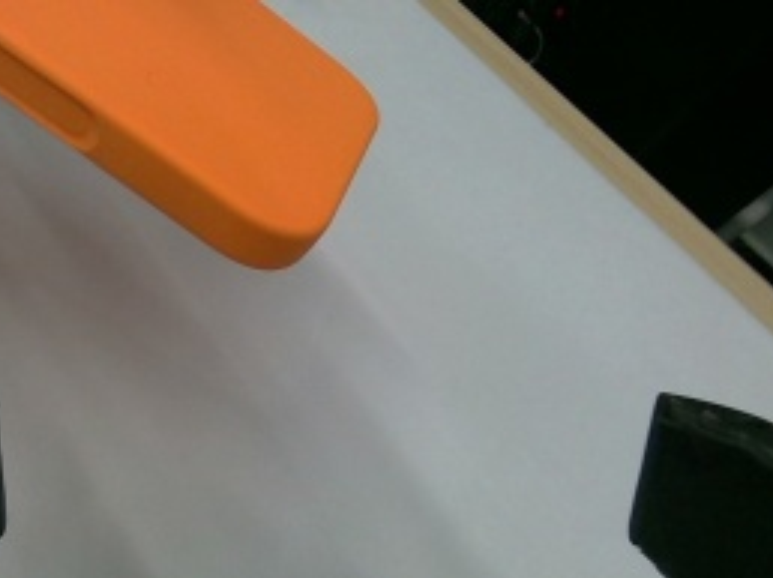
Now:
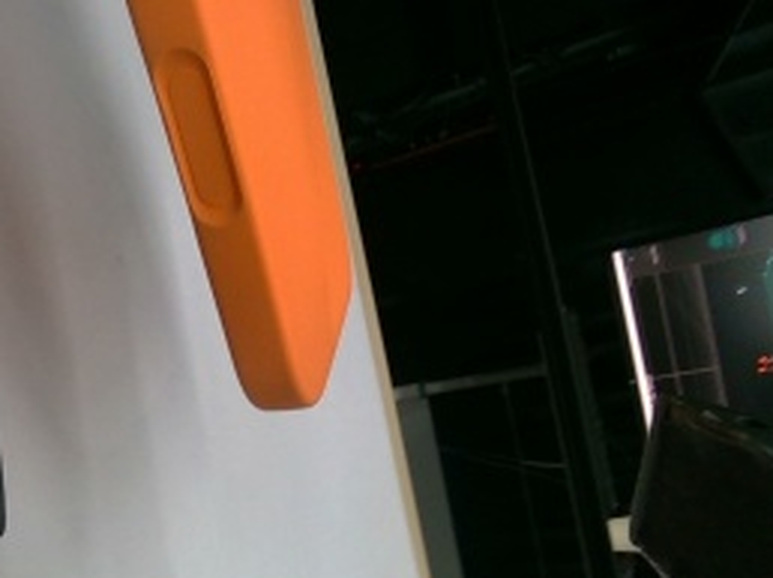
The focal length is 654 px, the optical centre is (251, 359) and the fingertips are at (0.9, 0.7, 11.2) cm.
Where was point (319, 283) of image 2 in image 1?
[283, 129]
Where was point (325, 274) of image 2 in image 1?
[293, 117]
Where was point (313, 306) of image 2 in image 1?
[272, 151]
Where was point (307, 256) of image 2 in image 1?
[245, 109]
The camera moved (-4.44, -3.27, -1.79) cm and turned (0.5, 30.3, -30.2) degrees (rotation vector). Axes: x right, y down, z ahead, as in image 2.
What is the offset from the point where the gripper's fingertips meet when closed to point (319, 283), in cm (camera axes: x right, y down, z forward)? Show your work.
In image 1: (283, 129)
Lens distortion: small
With the camera's turn undone = (283, 129) rotated by (-0.5, -30.3, 30.2) degrees = (56, 76)
Shift in x = 56 - 319 = -263 px
Pixels from centre = 56 - 251 = -195 px
Depth = (focal length * move right - pixels from centre * move ahead) / shift = (654 * (-4.44) - (-195) * (-1.79)) / (-263) = (-2903.76 - 349.05) / (-263) = -3252.81 / (-263) = 12.4 cm
Right of the camera = (x - centre x) * depth / focal length = (319 - 251) * 12.4 / 654 = 1.3 cm
Down from the camera = (y - centre y) * depth / focal length = (283 - 359) * 12.4 / 654 = -1.4 cm
From the fingertips = (right, down, depth) - fingertips = (1.3, -1.4, 12.4) - (0.9, 0.7, 11.2) = (0.4, -2.1, 1.2) cm
Would closing now pinch that exact spot? no
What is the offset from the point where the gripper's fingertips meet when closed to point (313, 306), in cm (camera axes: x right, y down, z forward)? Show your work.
In image 1: (272, 151)
Lens distortion: small
With the camera's turn undone = (272, 151) rotated by (-0.5, -30.3, 30.2) degrees = (34, 87)
Shift in x = 34 - 313 = -279 px
Pixels from centre = 34 - 251 = -217 px
Depth = (focal length * move right - pixels from centre * move ahead) / shift = (654 * (-4.44) - (-217) * (-1.79)) / (-279) = (-2903.76 - 388.43) / (-279) = -3292.19 / (-279) = 11.8 cm
Right of the camera = (x - centre x) * depth / focal length = (313 - 251) * 11.8 / 654 = 1.1 cm
Down from the camera = (y - centre y) * depth / focal length = (306 - 359) * 11.8 / 654 = -1.0 cm
From the fingertips = (right, down, depth) - fingertips = (1.1, -1.0, 11.8) - (0.9, 0.7, 11.2) = (0.2, -1.7, 0.6) cm
Would closing now pinch that exact spot? maybe
